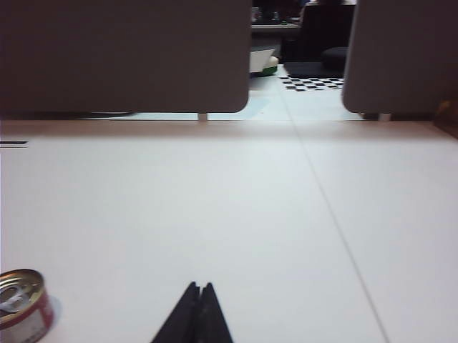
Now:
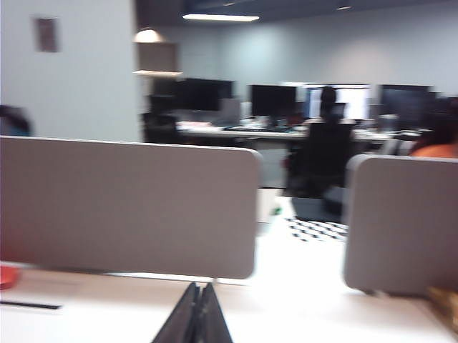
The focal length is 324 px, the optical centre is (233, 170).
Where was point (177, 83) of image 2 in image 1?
out of view
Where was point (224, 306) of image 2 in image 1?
[211, 134]
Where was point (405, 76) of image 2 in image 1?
out of view
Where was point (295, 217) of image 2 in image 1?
[292, 76]
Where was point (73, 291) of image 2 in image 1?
[42, 130]
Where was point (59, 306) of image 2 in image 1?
[24, 142]
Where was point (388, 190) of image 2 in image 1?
out of view
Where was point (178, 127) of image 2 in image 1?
hidden
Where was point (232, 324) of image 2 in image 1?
[220, 145]
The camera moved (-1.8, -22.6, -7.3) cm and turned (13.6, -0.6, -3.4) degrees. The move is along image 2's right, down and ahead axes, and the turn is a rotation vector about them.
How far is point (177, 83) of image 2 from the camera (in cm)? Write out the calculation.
Match in image 1: out of view, so can't triangulate
Depth by eye ≈ 390.5 cm
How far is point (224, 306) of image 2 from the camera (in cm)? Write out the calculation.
Match in image 1: (211, 134)
Lens distortion: small
Without the rotation = (211, 134) rotated by (-13.6, 0.6, 3.4) degrees = (214, 210)
Parallax in y = 210 − 306 = -96 px
Pixels from centre = 210 − 170 = 40 px
Depth = (focal length × move down − pixels from centre × move ahead) ÷ parallax = (324 × (-22.6) − 40 × (-7.3)) ÷ (-96) = (-7322.4 − (-292)) ÷ (-96) = -7030.4 ÷ (-96) = 73.2 cm
